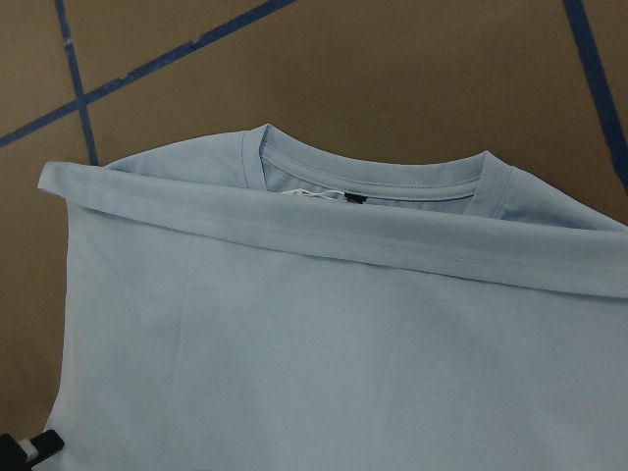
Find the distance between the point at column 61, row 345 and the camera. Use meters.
0.424
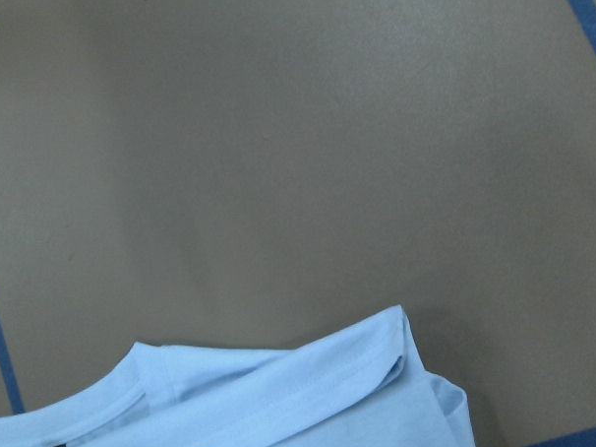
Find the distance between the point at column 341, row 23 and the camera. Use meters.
0.254
